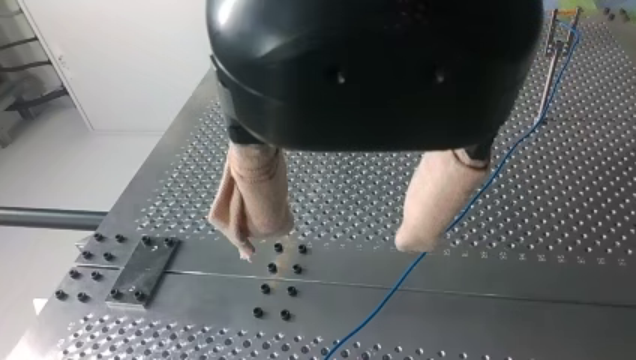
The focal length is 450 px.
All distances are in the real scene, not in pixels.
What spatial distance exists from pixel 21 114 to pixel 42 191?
0.683 m

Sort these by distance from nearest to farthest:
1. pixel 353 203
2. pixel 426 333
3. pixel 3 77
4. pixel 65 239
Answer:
pixel 426 333, pixel 353 203, pixel 65 239, pixel 3 77

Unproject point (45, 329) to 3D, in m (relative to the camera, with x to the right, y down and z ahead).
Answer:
(-0.307, 0.150, 0.506)

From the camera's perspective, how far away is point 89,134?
200.2 centimetres

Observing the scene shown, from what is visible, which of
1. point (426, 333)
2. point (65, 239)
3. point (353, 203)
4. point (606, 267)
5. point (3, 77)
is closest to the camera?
point (426, 333)

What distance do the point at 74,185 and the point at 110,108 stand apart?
361mm

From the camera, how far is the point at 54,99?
2235 mm

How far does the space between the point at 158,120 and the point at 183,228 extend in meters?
1.413

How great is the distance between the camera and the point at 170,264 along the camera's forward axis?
557mm

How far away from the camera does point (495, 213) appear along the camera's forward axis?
56.3 cm

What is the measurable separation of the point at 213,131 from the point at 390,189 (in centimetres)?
32.9

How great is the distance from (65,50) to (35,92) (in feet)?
2.079

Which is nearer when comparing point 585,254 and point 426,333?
point 426,333

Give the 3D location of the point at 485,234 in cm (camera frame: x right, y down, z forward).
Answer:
(19.2, 4.8, 54.0)

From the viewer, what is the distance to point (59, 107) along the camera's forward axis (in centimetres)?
221.7

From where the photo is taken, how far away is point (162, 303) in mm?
516

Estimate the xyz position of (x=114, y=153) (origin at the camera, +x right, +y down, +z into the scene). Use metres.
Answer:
(-0.850, -0.165, 1.867)

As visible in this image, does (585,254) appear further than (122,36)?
No

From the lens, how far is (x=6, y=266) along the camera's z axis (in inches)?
61.34

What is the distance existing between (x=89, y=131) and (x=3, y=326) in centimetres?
94.0

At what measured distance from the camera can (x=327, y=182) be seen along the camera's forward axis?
64.0 centimetres

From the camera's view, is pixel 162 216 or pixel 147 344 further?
pixel 162 216

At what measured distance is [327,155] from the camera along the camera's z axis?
682mm
